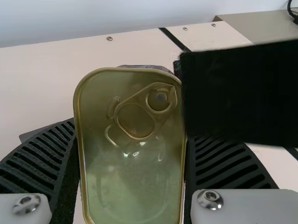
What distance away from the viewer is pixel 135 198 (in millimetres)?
114

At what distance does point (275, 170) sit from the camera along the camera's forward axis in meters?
0.412

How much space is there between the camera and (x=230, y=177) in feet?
0.270

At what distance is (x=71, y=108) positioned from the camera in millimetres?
374

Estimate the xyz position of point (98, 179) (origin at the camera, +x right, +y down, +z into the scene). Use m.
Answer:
(-0.025, 0.034, 0.113)

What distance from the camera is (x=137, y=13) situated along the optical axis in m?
0.609

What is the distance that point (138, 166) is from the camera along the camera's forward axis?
11.1 cm

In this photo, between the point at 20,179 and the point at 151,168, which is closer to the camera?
the point at 20,179

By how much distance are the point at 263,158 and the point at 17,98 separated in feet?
1.457

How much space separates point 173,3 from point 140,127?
64.9cm

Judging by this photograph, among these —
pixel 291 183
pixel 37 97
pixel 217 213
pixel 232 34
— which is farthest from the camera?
pixel 232 34

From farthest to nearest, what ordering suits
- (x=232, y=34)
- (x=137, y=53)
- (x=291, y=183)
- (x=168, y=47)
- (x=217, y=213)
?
(x=232, y=34)
(x=168, y=47)
(x=137, y=53)
(x=291, y=183)
(x=217, y=213)

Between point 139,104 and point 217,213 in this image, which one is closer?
point 217,213

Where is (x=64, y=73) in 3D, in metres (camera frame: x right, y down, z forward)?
(-0.157, -0.071, 0.417)

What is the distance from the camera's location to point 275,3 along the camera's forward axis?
41.24 inches

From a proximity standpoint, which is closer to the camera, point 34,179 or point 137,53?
point 34,179

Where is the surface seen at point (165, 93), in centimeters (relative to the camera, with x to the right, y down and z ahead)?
(0.7, -0.8, 10.2)

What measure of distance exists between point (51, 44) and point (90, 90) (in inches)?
16.33

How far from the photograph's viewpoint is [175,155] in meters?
0.109

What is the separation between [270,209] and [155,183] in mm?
59

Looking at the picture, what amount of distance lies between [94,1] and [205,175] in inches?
20.84

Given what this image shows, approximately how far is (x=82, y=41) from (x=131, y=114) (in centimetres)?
43.7

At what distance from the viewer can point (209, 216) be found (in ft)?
0.199
